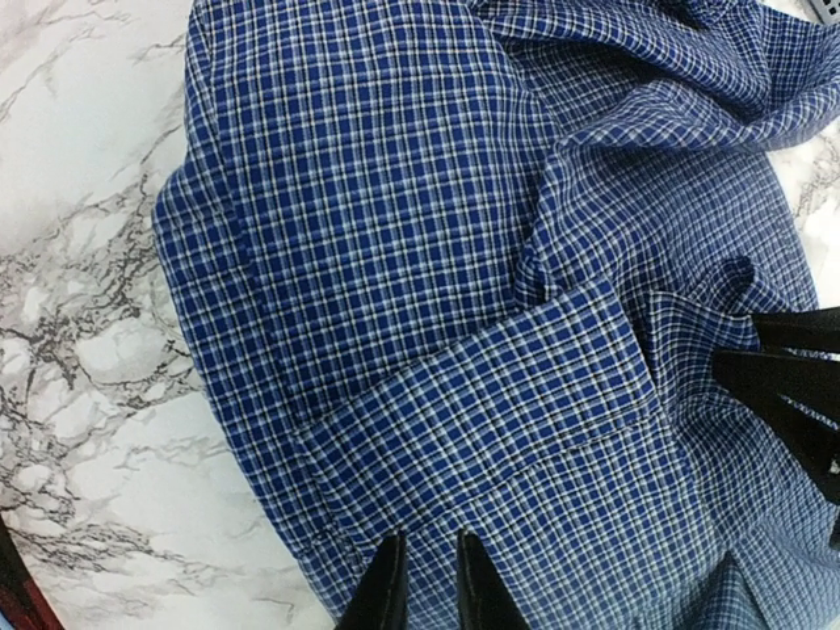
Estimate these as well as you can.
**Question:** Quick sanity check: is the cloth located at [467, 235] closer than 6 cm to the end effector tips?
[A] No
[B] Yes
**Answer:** [A]

